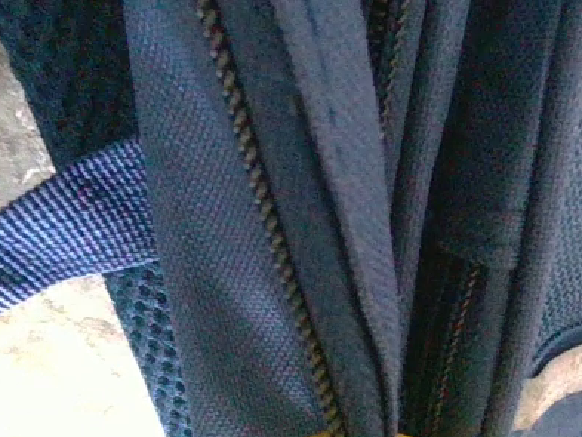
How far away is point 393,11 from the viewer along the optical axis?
0.076 m

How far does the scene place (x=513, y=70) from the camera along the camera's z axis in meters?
0.087

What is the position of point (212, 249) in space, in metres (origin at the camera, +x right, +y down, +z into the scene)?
(-0.012, 0.005, 0.088)

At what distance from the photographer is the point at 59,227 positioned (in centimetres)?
10.2

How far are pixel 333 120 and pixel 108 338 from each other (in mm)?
95

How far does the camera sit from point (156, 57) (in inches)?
3.14

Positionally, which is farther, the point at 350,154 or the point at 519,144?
the point at 519,144

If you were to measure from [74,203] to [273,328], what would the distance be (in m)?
0.041

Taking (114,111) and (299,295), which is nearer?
(299,295)

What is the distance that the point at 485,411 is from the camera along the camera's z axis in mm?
98

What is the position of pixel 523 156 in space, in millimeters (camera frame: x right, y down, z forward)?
(36, -10, 88)

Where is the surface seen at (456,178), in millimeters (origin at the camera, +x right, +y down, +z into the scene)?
(27, -7, 93)

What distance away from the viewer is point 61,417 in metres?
0.134

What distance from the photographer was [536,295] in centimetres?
9.3

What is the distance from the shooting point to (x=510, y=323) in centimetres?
9.4

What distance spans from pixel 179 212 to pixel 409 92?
0.123 ft

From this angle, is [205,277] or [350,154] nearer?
[350,154]

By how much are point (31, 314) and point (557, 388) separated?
12.0 centimetres

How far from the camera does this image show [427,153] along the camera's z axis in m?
0.086

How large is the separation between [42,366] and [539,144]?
109 mm
